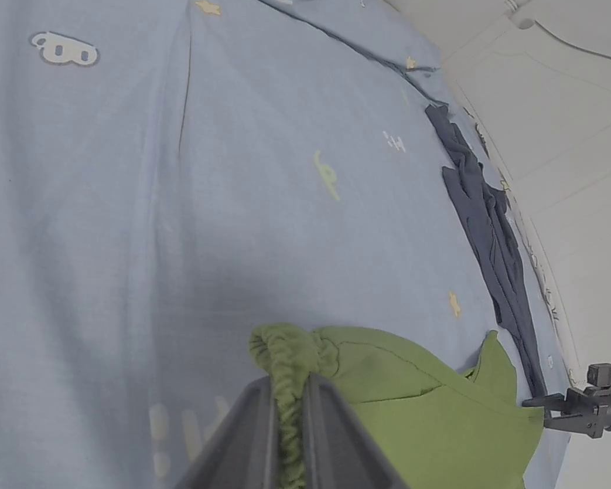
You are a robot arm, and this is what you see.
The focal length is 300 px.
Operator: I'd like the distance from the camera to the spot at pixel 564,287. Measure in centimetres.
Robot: 74.3
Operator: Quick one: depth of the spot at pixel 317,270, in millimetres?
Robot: 222
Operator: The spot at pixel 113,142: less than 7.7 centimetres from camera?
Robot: No
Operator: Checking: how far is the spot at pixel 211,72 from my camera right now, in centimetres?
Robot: 23.2
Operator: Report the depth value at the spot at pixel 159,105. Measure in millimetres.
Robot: 185
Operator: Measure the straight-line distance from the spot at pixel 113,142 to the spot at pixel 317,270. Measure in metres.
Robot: 0.161
